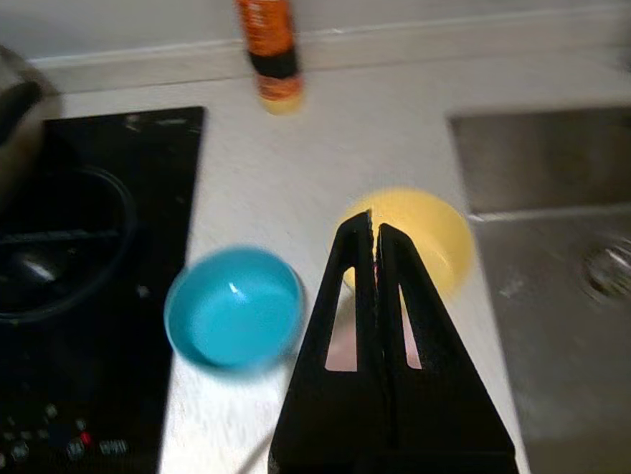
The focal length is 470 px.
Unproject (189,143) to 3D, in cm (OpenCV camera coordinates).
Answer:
(-14.7, -10.9, 54.8)

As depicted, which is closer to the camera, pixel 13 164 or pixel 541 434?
pixel 541 434

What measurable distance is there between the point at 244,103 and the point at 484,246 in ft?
1.087

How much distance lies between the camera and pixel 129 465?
0.348 m

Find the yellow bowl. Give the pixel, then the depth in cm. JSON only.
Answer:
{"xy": [431, 232], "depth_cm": 44.3}

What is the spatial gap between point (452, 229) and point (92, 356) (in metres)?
0.339

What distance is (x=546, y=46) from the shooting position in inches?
23.06

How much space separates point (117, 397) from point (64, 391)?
1.82 inches

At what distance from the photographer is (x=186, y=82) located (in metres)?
0.609

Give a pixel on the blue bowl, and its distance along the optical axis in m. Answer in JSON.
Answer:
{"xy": [234, 311], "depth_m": 0.411}

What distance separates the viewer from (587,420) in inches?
13.96

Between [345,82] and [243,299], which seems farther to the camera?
[345,82]

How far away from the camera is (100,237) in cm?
47.4

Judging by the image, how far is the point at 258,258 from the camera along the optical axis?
1.335ft

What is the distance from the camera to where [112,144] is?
0.558m

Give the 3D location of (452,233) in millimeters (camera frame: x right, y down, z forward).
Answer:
(127, -4, 430)

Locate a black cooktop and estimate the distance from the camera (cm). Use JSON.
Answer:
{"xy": [44, 274], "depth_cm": 45.1}

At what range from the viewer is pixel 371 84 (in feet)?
1.889

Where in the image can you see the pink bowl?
[344,342]

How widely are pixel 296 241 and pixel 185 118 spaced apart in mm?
234

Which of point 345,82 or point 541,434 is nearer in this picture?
point 541,434
